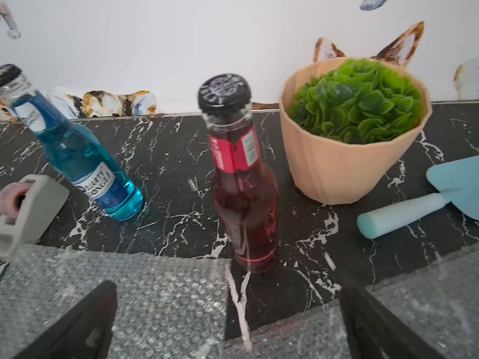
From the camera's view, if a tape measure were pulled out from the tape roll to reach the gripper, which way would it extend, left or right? right
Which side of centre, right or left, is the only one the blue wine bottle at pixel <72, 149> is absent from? right
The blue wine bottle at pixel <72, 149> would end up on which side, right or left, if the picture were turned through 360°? left
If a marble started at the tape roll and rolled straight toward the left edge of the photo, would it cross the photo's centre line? no
